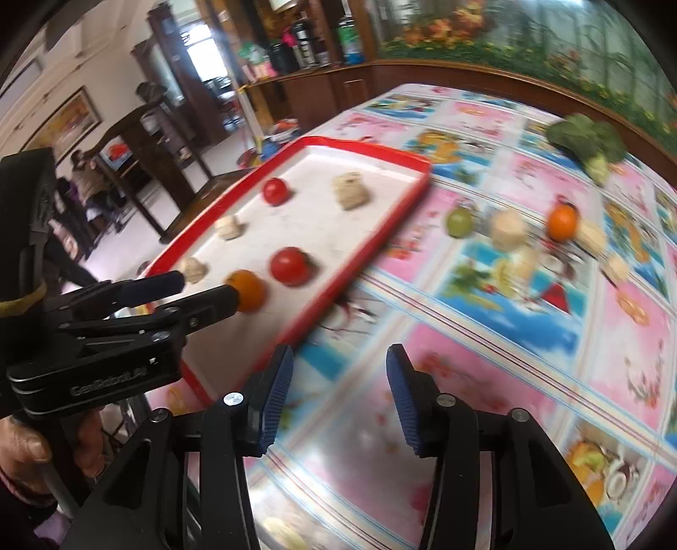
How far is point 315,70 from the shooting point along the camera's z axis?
3.606ft

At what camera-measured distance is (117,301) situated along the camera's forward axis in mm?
126

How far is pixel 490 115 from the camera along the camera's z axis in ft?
1.072

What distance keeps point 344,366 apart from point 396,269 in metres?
0.085

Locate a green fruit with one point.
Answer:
(459, 222)

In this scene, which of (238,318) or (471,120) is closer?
(238,318)

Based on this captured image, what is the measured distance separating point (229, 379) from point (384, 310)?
0.128 metres

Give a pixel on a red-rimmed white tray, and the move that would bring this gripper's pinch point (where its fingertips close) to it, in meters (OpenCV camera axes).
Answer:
(368,250), offset (0.023, -0.060, 0.063)

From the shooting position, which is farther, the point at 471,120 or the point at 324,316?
the point at 471,120

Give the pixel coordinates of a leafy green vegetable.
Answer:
(588, 142)

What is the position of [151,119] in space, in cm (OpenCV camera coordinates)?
(-237.3, -208.9, 221.3)

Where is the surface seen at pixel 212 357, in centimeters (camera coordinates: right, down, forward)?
(-10.2, 6.2, 19.1)

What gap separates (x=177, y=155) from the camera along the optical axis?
9.292 ft

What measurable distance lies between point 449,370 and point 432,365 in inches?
0.48

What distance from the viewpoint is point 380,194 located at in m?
0.256

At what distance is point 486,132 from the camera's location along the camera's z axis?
0.994ft

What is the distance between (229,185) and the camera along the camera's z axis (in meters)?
0.933

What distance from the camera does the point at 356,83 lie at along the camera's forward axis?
3.611 ft

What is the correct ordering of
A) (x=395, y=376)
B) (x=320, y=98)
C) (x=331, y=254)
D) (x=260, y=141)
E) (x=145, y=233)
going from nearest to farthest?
(x=395, y=376), (x=331, y=254), (x=320, y=98), (x=260, y=141), (x=145, y=233)

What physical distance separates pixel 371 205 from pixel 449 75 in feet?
3.719
